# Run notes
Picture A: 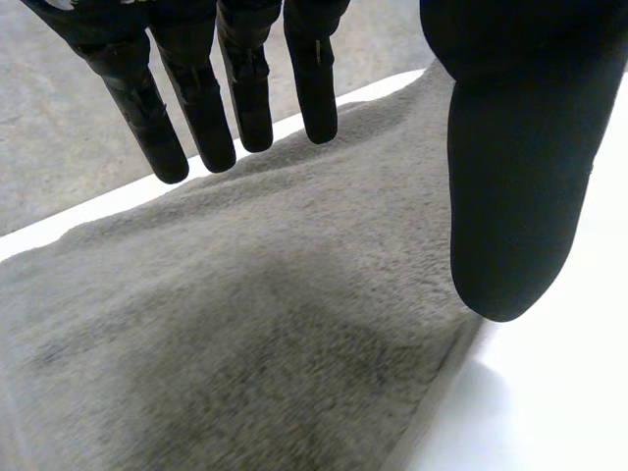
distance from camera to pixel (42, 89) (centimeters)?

55.9 centimetres

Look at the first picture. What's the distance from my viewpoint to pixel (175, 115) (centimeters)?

67.9 centimetres

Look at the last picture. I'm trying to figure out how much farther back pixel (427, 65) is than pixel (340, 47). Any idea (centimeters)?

18.5 centimetres

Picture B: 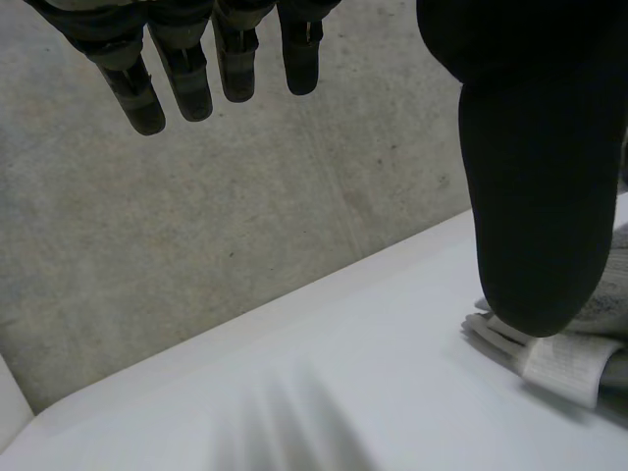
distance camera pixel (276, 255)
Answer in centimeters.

66.0 centimetres

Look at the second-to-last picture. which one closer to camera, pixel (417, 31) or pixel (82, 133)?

pixel (82, 133)

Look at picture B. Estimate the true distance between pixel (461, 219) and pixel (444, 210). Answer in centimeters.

4.5 centimetres

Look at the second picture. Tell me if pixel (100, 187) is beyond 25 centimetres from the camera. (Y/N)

Y

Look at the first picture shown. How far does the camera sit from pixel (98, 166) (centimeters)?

62.0 centimetres

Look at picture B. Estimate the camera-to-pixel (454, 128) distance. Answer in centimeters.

74.0 centimetres

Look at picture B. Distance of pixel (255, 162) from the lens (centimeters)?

64.4 centimetres

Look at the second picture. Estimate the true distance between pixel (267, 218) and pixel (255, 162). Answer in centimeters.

9.5 centimetres

